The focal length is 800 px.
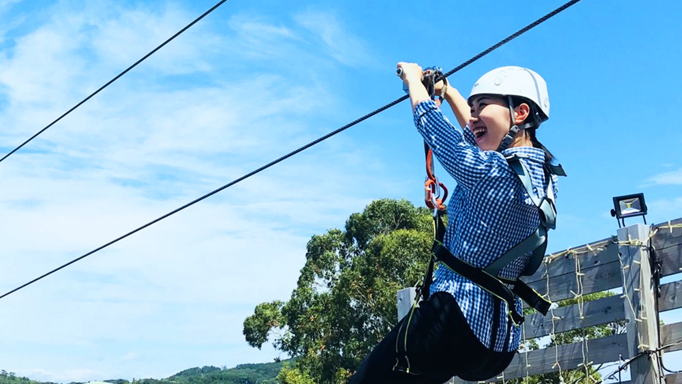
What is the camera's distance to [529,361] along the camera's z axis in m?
4.74

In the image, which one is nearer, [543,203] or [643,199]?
[543,203]

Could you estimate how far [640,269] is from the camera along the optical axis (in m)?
4.12

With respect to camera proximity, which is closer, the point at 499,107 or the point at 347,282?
the point at 499,107

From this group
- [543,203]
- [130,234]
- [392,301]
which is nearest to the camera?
[543,203]

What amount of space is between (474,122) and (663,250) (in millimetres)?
1889

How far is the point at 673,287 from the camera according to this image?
161 inches

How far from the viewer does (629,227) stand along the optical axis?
4199mm

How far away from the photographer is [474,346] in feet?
8.44

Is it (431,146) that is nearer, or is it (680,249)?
(431,146)

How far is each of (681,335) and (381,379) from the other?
6.42 feet

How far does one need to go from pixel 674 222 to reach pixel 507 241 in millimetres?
1943

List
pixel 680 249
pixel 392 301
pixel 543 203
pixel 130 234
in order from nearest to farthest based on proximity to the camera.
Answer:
pixel 543 203
pixel 680 249
pixel 130 234
pixel 392 301

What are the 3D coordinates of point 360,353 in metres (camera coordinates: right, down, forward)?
(0.39, 3.34, 16.54)

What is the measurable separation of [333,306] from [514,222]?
49.1ft

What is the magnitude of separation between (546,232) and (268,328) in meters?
16.8

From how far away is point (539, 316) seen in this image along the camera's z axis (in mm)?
4800

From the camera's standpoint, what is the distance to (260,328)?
1890 centimetres

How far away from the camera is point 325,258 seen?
60.4ft

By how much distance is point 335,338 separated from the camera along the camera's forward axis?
677 inches

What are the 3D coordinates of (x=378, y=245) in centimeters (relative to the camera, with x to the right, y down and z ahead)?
(77, 111, 1654)

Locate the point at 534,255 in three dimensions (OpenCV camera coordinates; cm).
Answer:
(62, 20, 263)

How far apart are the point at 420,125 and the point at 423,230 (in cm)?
1492
